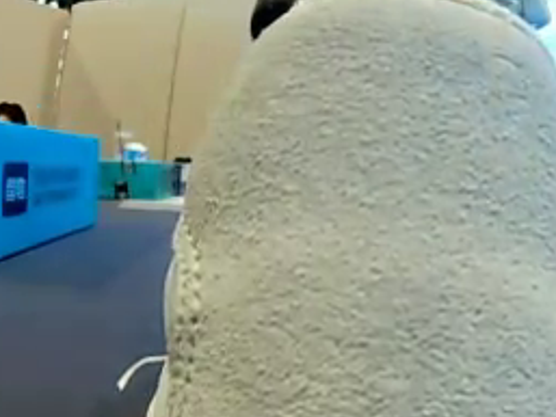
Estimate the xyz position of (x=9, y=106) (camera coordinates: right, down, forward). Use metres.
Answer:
(-1.251, -0.493, 1.826)

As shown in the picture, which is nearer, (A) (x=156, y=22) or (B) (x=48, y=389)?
(B) (x=48, y=389)

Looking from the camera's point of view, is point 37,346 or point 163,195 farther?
point 163,195

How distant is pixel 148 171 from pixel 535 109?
189.1 cm

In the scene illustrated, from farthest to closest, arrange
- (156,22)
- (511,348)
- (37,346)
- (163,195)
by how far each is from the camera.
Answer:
(156,22) > (163,195) > (37,346) > (511,348)

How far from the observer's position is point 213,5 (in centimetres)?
233.8

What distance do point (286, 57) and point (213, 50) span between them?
246.9 centimetres

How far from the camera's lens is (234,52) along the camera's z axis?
7.627 ft

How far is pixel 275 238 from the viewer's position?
0.168 feet

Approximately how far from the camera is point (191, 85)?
2.39 meters

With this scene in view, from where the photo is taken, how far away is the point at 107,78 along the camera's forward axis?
2495 millimetres

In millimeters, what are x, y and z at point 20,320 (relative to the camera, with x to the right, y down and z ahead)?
(-173, 68, 262)

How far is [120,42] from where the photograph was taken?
8.099 feet

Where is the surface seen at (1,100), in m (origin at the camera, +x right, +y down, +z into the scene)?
(-1.610, -0.653, 2.247)

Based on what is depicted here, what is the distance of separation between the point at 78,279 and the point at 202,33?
2.24 m

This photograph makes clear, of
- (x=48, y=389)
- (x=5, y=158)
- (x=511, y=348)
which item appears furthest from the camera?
(x=5, y=158)

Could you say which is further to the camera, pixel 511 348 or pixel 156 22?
pixel 156 22

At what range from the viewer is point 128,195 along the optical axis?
184.2 centimetres

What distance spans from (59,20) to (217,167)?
3.10 metres

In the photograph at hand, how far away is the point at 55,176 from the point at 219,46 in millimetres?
1975

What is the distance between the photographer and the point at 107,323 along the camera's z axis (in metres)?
0.28

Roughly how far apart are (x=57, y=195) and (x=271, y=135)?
0.58m

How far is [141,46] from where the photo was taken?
8.010 feet
